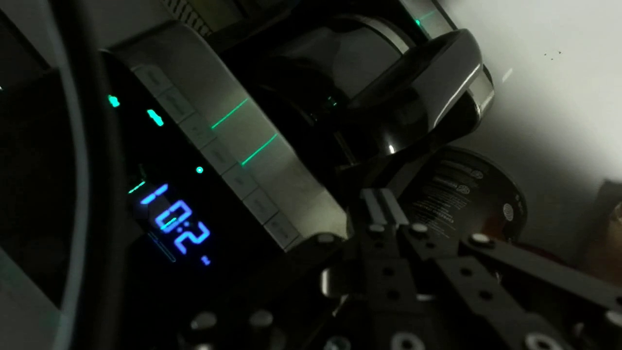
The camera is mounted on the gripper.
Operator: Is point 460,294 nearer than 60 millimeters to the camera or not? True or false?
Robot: false
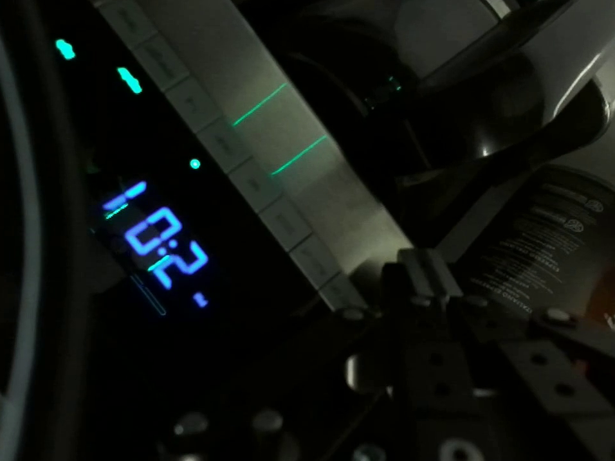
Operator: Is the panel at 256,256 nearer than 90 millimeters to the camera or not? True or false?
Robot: false
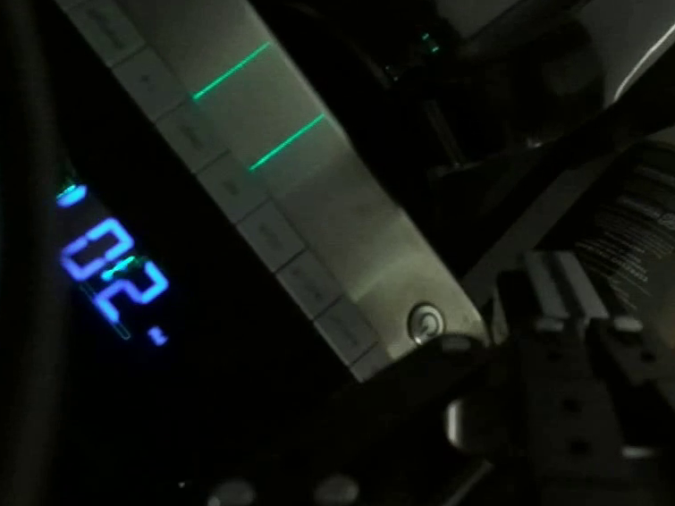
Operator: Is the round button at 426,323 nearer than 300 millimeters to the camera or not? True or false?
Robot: true
